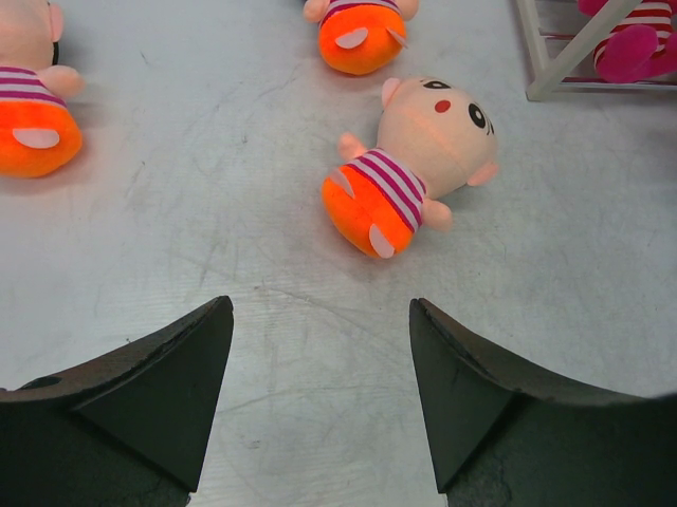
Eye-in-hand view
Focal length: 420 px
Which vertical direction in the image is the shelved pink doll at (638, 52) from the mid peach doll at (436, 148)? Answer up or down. up
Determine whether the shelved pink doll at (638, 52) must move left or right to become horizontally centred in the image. left
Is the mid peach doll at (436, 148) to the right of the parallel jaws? Yep
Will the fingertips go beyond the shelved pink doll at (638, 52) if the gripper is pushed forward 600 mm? Yep
